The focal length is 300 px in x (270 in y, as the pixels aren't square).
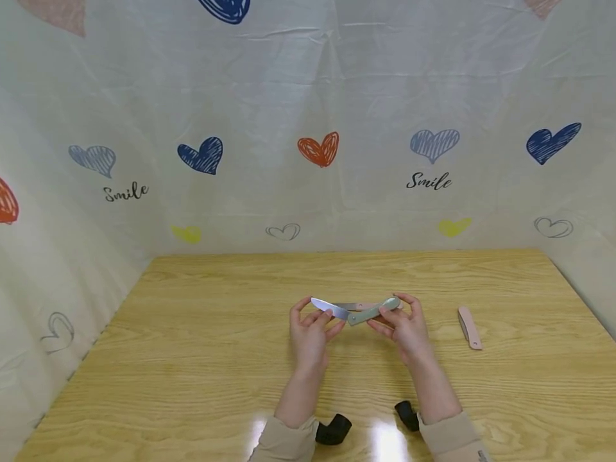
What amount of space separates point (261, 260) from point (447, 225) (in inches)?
18.63

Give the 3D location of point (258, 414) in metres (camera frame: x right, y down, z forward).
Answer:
(-0.078, 0.329, 0.490)

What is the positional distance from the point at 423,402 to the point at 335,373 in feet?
0.581

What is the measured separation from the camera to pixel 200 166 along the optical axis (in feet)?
1.883

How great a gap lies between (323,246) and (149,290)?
42.1 centimetres

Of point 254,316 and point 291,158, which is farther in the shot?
point 254,316

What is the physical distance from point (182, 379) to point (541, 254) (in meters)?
0.880

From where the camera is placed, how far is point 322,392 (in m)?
0.511

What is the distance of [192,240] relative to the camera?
30.36 inches

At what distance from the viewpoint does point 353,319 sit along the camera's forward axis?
0.513 metres

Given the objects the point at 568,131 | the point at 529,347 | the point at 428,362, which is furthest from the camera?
the point at 529,347

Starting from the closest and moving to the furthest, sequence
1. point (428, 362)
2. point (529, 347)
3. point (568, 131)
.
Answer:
1. point (428, 362)
2. point (568, 131)
3. point (529, 347)

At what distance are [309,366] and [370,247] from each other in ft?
1.338

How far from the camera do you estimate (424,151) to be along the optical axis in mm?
522

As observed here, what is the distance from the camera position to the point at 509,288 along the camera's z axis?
64.2 cm

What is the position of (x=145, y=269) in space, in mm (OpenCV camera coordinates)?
(-404, 108, 791)

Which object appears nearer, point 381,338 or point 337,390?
point 337,390

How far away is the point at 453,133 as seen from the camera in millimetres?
492

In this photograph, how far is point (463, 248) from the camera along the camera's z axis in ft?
2.465

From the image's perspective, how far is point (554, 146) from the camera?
1.654ft

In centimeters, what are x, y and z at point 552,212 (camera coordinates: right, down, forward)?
(55.3, -4.5, 62.3)

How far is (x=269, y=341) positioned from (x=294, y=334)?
143 mm

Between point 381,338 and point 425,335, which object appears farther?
point 381,338
